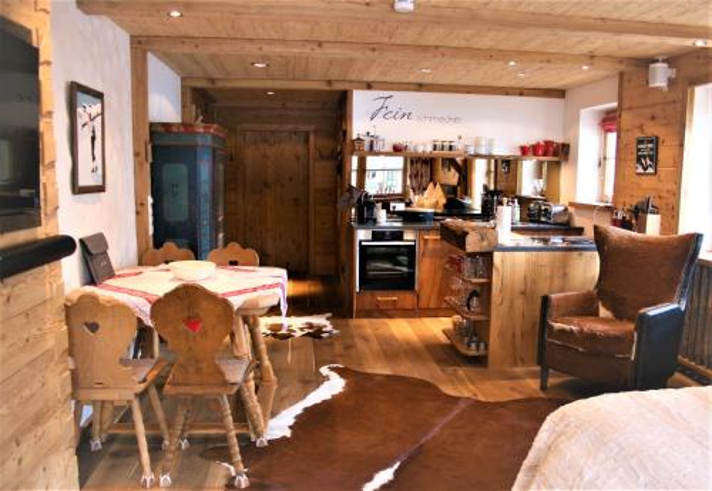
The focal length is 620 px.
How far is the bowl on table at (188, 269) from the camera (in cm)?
354.1
